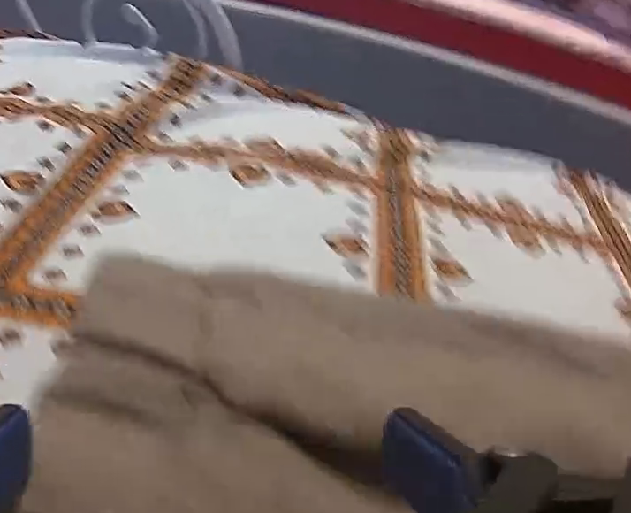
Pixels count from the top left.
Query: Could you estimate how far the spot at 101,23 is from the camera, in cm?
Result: 62.9 centimeters
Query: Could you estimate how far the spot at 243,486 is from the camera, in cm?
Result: 17.7 centimeters
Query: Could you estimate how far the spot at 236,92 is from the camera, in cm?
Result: 57.8 centimeters
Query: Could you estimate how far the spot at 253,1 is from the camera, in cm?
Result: 110.3 centimeters
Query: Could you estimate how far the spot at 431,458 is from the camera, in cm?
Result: 12.1 centimeters
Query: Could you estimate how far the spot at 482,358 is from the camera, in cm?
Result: 28.5 centimeters
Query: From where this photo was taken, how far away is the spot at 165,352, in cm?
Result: 20.3 centimeters
